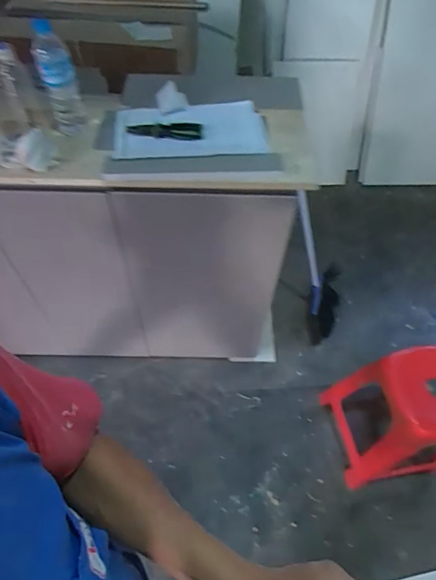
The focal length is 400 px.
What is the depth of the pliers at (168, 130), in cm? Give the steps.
Edges: (126, 131), (202, 131)
Actual span across the view ≈ 17.4 cm
Span in pixels = 202 − 126 = 76 px
Depth = focal length × actual span / span in pixels = 400 × 17.4 / 76 = 91.6 cm
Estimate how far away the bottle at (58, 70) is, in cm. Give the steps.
Edges: (35, 18), (76, 132)
Actual span across the view ≈ 25.7 cm
Span in pixels = √((76 − 35)² + (132 − 18)²) = 121 px
Depth = focal length × actual span / span in pixels = 400 × 25.7 / 121 = 85.0 cm
